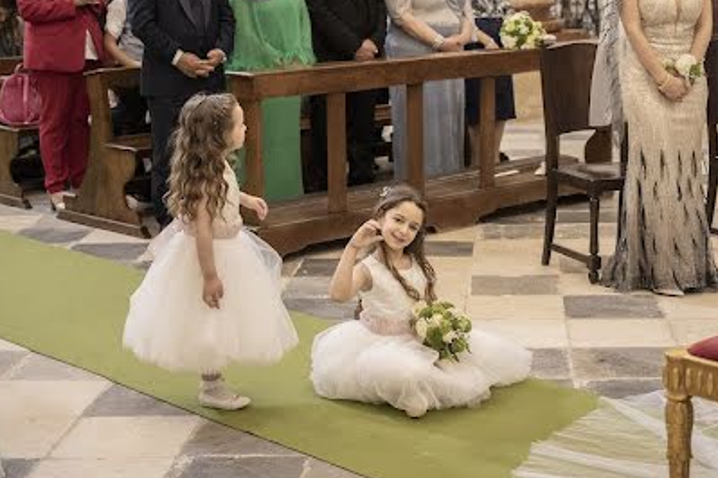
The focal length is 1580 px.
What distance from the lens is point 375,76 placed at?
7541 millimetres

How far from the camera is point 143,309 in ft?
16.8

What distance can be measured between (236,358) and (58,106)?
4.05 meters

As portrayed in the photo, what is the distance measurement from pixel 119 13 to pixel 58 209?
1.13 meters

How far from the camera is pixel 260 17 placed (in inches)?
317

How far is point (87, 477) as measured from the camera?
470cm

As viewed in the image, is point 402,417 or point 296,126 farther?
point 296,126

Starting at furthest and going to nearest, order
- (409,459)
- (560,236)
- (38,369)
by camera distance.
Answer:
1. (560,236)
2. (38,369)
3. (409,459)

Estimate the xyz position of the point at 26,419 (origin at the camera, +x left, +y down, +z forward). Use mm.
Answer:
(1078, 584, 5283)

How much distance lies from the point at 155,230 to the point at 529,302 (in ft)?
8.09

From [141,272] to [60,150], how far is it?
184 cm

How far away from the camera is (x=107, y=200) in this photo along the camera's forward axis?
8.37 m

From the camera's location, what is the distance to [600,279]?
676 cm

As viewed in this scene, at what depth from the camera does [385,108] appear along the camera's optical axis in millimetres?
9623

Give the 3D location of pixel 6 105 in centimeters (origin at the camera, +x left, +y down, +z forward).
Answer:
(200, -77, 911)

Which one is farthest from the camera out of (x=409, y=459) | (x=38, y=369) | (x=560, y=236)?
(x=560, y=236)

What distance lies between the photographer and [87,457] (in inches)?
192

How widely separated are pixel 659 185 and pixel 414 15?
2.25 meters

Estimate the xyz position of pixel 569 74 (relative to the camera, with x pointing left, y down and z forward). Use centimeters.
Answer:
(-93, -72, 687)

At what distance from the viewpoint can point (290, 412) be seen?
519 centimetres

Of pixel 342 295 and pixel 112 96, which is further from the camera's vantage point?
pixel 112 96

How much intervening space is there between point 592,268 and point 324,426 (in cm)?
211

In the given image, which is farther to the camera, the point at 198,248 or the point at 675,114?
the point at 675,114
